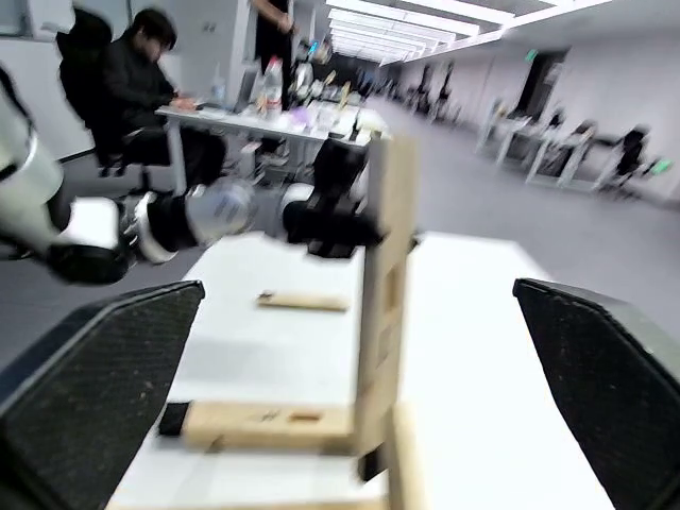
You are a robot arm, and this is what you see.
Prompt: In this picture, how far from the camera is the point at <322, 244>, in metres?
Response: 0.258 m.

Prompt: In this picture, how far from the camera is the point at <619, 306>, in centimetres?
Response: 6.5 cm.

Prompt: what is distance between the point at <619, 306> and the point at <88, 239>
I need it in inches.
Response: 13.4 in.

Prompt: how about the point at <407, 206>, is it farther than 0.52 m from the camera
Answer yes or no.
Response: No.

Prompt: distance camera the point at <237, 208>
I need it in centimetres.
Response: 31.4 cm.

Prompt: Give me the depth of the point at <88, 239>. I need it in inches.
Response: 10.5 in.

